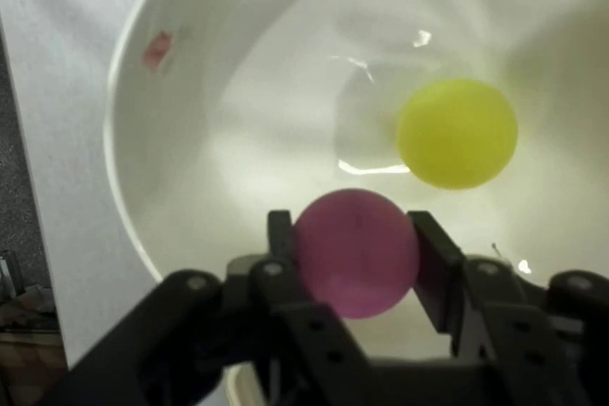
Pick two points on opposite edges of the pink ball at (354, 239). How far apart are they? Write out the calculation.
Physical size ≈ 3.9 cm
Edge pixels: (342, 190), (374, 315)
Size in pixels = √((374 − 342)² + (315 − 190)²) = 129 px
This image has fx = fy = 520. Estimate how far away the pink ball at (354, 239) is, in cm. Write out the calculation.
Depth = focal length × physical size / size in pixels = 520 × 3.9 / 129 = 15.7 cm
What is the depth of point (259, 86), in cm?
19.4
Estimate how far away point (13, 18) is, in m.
0.219
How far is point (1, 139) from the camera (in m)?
1.166
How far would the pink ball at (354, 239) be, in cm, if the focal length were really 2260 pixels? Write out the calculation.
Depth = focal length × physical size / size in pixels = 2260 × 3.9 / 129 = 68.3 cm
